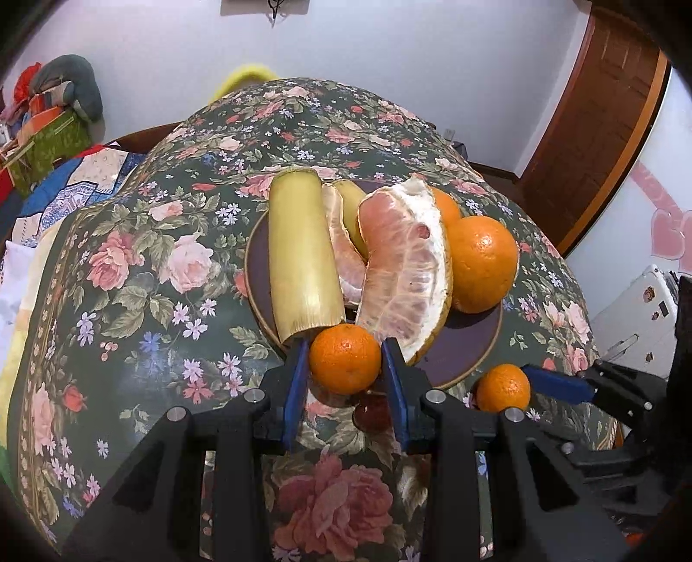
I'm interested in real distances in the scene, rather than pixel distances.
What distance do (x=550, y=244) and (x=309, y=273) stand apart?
1.262 feet

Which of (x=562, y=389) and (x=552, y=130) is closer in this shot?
(x=562, y=389)

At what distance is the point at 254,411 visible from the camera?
0.231 ft

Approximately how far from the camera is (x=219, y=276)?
16.8 centimetres

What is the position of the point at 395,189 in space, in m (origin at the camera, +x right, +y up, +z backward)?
(0.031, 0.058, -0.162)

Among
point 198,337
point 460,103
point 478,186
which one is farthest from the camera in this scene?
point 460,103

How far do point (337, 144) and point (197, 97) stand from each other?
1.176m

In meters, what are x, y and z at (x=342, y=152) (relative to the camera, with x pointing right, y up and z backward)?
(-0.006, 0.186, -0.360)

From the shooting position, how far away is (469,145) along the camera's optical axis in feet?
5.338

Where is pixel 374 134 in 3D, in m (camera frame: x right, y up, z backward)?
(0.050, 0.266, -0.436)

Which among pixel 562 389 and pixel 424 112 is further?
pixel 424 112

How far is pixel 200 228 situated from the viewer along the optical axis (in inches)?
7.33

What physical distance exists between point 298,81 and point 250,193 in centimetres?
42.3

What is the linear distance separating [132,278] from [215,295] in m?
0.069

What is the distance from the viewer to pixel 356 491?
0.332 feet

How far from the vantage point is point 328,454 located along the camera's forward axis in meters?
0.114

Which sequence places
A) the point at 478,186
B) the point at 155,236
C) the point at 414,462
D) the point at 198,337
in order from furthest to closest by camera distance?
1. the point at 478,186
2. the point at 155,236
3. the point at 198,337
4. the point at 414,462

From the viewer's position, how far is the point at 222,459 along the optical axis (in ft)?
0.160

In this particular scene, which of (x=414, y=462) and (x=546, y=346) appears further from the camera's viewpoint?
(x=546, y=346)

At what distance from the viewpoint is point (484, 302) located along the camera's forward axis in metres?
0.154

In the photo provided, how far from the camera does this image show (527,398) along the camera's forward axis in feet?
0.391

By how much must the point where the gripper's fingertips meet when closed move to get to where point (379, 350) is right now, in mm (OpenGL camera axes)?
(15, 2, 13)

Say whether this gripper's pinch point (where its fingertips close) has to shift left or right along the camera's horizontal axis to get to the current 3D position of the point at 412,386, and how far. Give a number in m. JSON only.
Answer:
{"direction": "right", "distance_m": 0.023}

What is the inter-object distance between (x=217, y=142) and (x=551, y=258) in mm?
534

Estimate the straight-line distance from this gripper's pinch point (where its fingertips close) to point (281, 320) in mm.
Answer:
35

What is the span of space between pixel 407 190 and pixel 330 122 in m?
0.359

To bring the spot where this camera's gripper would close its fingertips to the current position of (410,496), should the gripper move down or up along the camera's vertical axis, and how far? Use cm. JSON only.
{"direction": "down", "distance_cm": 7.8}
